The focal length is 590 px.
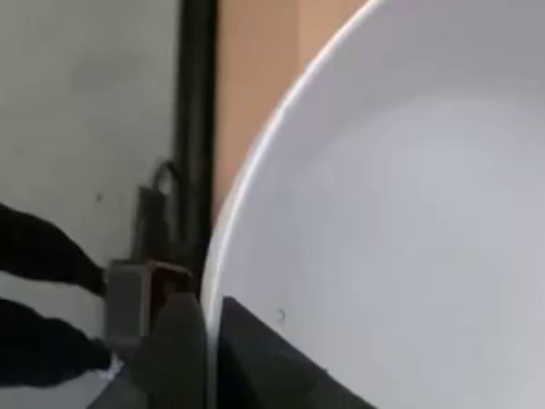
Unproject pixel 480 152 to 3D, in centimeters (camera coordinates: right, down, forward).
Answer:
(4.5, -1.1, 14.2)

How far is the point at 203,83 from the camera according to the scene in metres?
0.34

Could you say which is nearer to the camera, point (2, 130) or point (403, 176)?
point (403, 176)

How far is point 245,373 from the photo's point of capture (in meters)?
0.07

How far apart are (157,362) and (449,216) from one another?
0.09 meters

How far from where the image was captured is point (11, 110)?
1418mm

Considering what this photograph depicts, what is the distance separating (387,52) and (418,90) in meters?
0.02

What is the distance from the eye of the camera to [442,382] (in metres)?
0.14

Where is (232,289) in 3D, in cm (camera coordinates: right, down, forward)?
(-0.8, 1.5, 10.8)

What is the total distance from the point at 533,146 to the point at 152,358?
108 millimetres

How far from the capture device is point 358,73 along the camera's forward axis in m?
0.12

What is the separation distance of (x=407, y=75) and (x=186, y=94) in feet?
0.79

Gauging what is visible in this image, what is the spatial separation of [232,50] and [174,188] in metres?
0.09

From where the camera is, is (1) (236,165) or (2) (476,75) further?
(1) (236,165)

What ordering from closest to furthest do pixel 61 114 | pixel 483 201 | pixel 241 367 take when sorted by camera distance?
1. pixel 241 367
2. pixel 483 201
3. pixel 61 114

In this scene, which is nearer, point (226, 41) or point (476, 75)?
point (476, 75)

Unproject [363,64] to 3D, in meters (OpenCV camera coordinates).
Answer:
(0.016, -0.026, 0.114)

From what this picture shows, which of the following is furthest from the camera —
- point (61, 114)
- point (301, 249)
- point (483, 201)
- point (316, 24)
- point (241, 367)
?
point (61, 114)

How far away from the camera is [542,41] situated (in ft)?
0.44

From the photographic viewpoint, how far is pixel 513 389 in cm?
14.8

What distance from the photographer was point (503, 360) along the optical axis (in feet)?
0.48

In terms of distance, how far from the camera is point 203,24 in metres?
0.35

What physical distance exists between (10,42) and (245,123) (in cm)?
136.2
